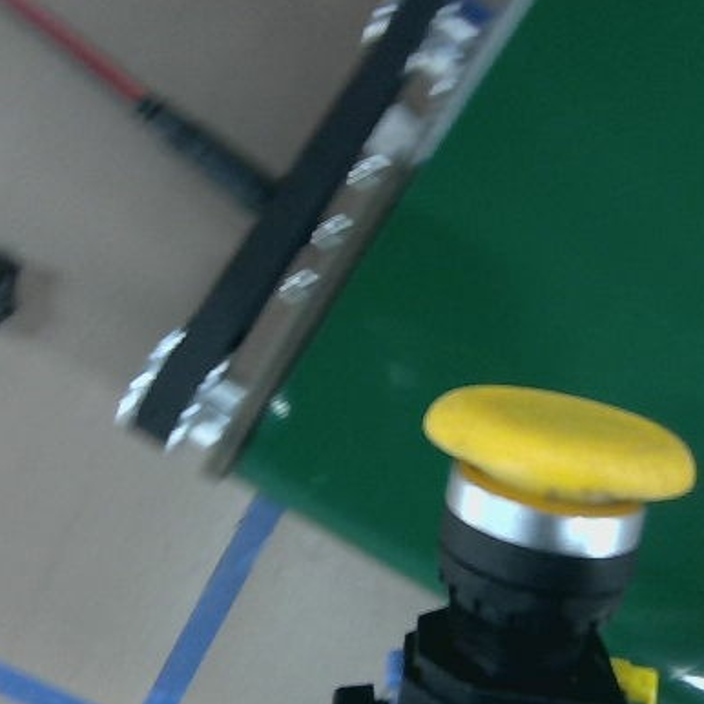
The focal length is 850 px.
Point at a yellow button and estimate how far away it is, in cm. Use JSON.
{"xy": [553, 447], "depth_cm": 12.7}
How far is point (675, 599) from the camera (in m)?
0.20
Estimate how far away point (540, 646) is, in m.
0.13
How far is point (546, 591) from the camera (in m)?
0.12
